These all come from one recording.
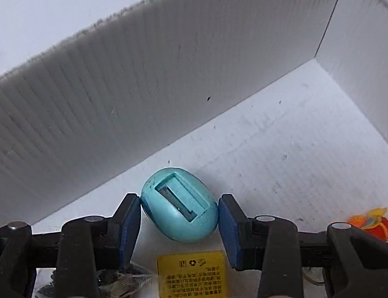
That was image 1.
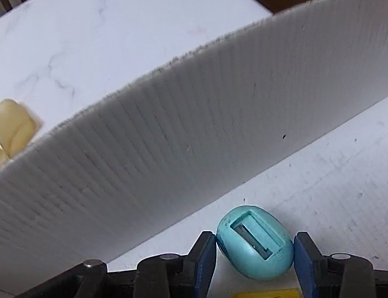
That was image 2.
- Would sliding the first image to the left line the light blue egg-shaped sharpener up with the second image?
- No
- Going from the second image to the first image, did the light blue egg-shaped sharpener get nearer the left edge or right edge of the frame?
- Left edge
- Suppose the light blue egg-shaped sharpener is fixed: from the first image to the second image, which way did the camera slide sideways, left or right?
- Left
